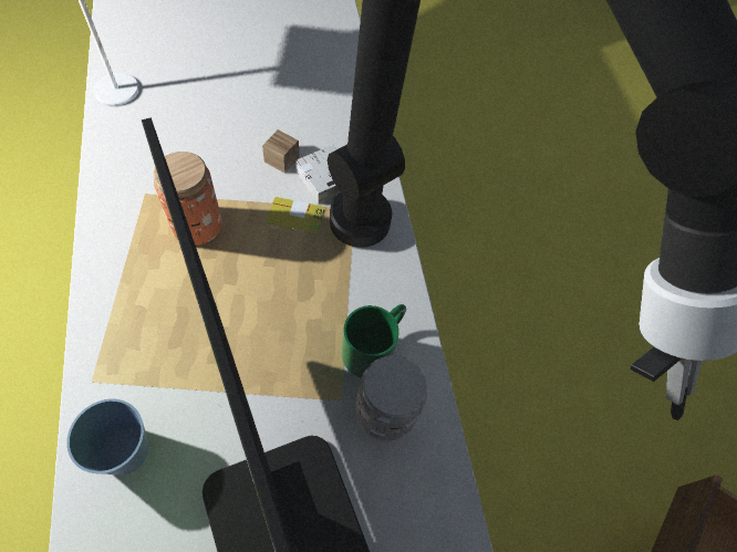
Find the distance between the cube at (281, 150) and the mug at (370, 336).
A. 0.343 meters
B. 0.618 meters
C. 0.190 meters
A.
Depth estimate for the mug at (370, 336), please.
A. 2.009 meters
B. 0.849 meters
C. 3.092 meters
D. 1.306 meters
B.
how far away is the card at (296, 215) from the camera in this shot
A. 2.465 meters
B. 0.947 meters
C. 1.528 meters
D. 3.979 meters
B.
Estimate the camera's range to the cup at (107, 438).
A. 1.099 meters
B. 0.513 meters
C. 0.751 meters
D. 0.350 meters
C.
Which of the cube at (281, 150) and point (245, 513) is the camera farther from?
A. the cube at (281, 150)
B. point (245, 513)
A.
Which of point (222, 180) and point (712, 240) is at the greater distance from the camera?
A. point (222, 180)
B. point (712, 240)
A.
